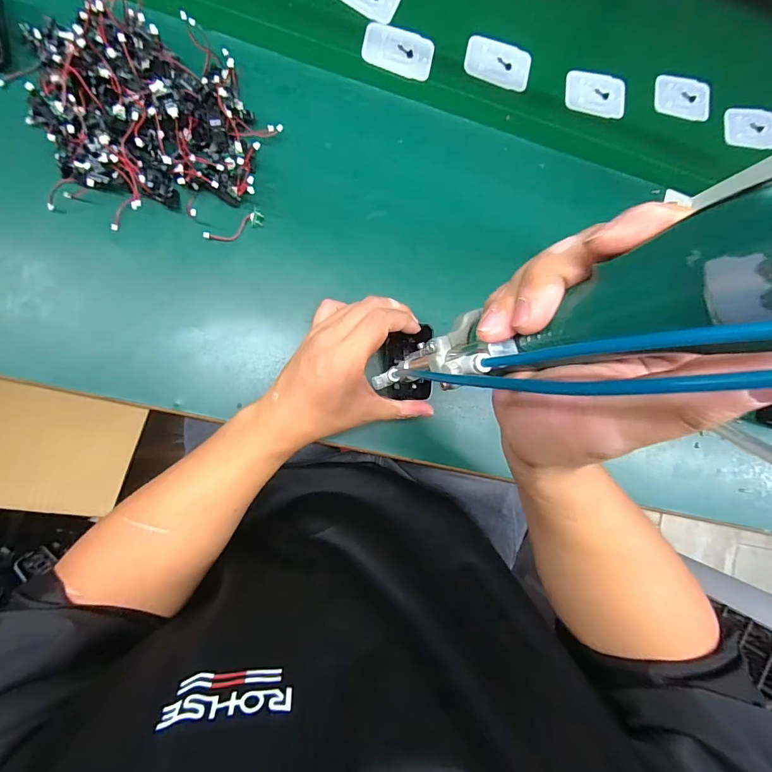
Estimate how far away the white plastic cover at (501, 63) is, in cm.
42.5
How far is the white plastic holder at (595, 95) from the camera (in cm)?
43.9
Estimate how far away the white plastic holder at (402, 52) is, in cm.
40.8
